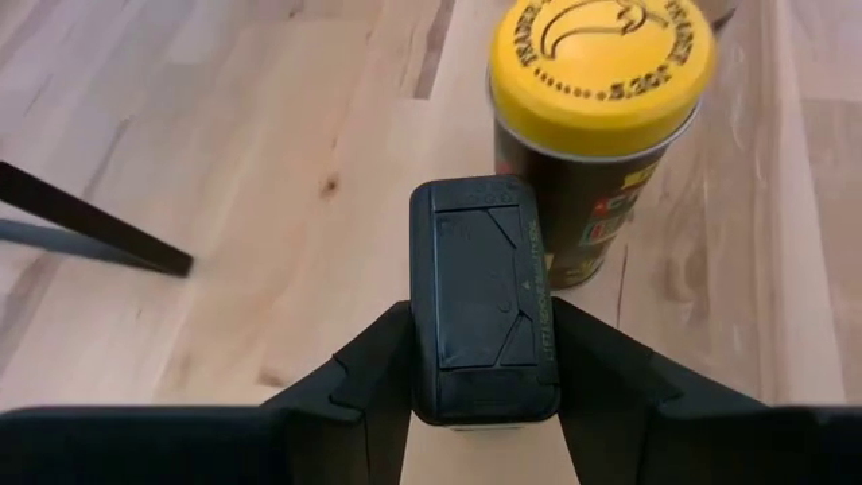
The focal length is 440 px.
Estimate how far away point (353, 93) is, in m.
0.24
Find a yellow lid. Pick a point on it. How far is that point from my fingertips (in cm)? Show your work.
Where the fingertips would meet: pixel (475, 323), depth ≈ 11.0 cm
Yellow lid: pixel (602, 62), depth ≈ 9.1 cm
Forward = object depth − fingertip depth = 9.1 − 11.0 = -1.9 cm
Right of the fingertips ≈ 2.5 cm
Down from the fingertips ≈ -5.8 cm
Straight-line distance = √(forward² + right² + down²) = √((-1.9)² + 2.5² + (-5.8)²) = 6.6 cm
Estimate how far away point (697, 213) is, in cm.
18.9
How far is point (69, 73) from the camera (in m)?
0.27
